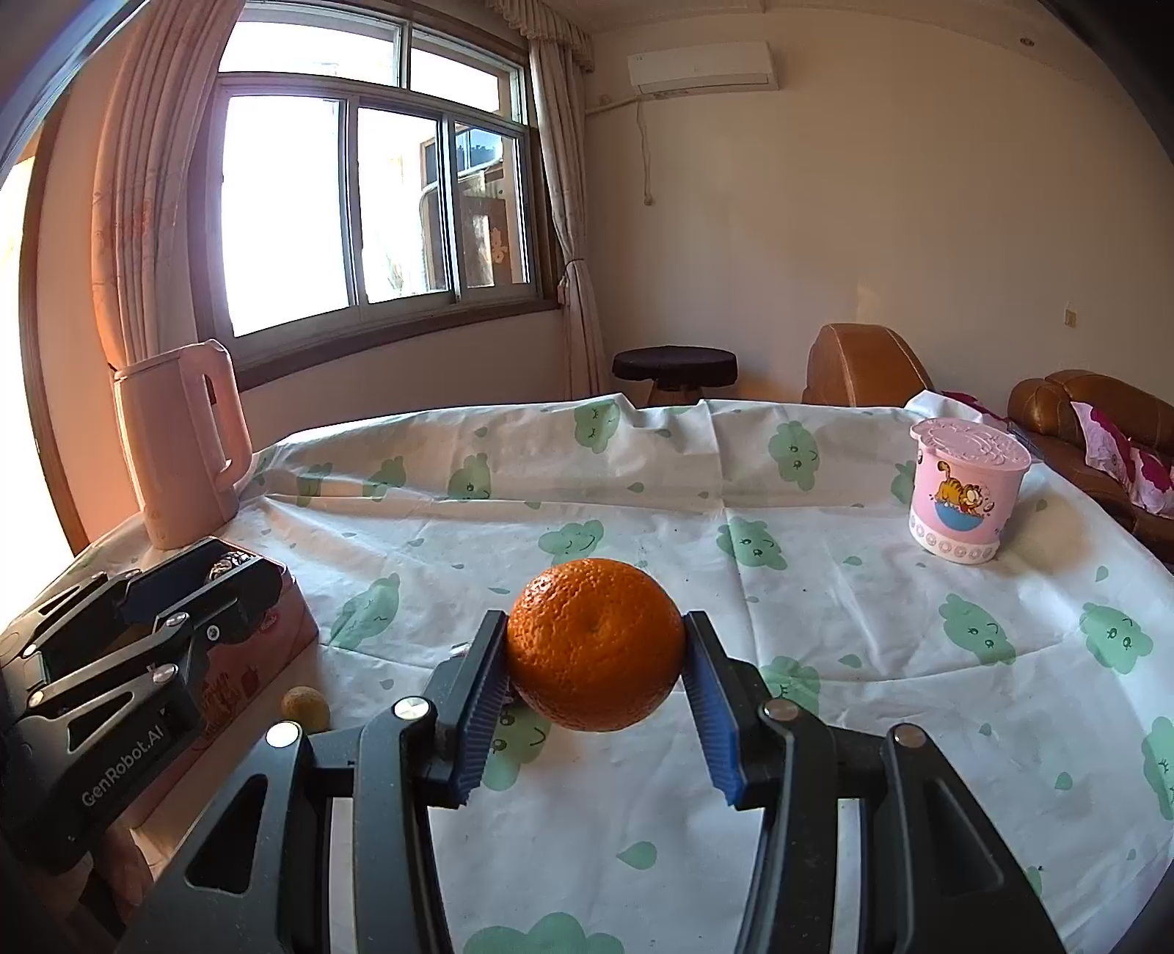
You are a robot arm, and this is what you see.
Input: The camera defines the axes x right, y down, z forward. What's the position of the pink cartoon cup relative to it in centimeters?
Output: 25.3, -2.5, 21.9
